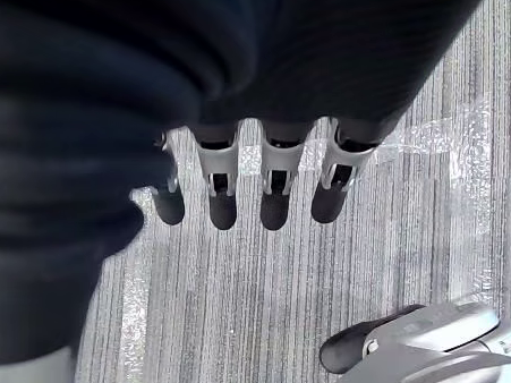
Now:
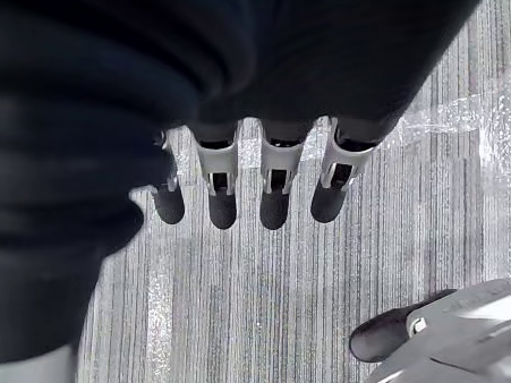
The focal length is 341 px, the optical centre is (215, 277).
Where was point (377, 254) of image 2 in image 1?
[349, 268]
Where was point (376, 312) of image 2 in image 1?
[346, 324]
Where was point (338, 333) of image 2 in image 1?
[309, 344]
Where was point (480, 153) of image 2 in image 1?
[450, 175]
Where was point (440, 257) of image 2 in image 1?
[408, 274]
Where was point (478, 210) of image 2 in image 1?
[445, 229]
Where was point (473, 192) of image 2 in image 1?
[441, 212]
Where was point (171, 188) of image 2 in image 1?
on the gripper
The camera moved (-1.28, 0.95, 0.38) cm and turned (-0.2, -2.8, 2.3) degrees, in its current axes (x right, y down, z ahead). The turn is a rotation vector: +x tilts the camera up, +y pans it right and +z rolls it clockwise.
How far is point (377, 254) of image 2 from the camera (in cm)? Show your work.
Match in image 1: (349, 268)
Lens distortion: small
With the camera's turn undone = (349, 268) rotated by (0.2, 2.8, -2.3) degrees = (368, 261)
Parallax in x = 368 - 377 = -9 px, too small to triangulate
Depth by eye ≈ 55.2 cm
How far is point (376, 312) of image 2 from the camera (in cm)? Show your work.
Match in image 1: (346, 324)
Lens distortion: small
With the camera's turn undone = (346, 324) rotated by (0.2, 2.8, -2.3) degrees = (367, 318)
Parallax in x = 367 - 376 = -9 px, too small to triangulate
Depth by eye ≈ 54.6 cm
